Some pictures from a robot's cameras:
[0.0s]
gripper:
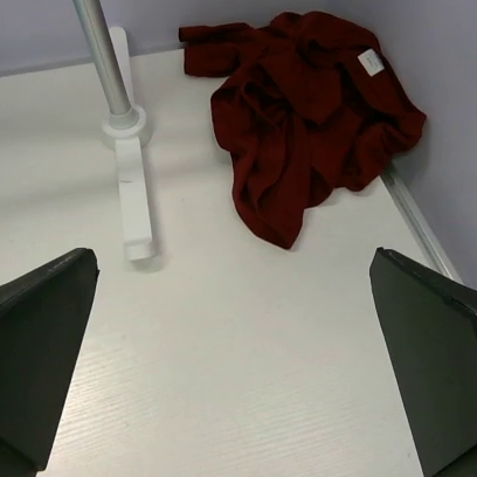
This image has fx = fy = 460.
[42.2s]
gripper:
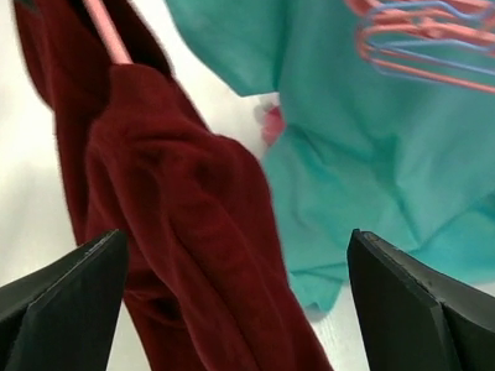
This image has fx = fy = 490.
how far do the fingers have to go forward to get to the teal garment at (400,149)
Around 0.240 m
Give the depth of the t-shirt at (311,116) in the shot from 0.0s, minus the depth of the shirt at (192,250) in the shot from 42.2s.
0.389 m
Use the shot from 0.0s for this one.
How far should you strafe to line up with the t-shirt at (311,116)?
Right by 0.093 m
